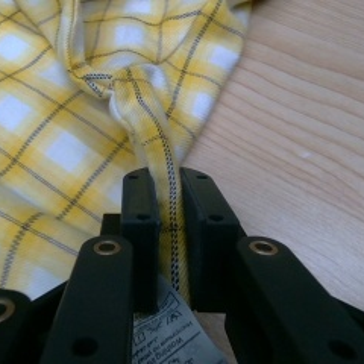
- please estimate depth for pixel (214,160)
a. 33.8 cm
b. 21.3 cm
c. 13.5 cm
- c.
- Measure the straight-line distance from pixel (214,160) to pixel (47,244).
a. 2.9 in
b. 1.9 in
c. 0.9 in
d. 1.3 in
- a.
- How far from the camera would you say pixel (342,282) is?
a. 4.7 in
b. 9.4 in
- a.
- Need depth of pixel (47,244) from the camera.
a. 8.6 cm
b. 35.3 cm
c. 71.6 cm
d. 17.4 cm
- a.
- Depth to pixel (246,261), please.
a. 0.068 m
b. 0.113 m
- a.
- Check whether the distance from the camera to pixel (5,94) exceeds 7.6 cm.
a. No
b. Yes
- b.
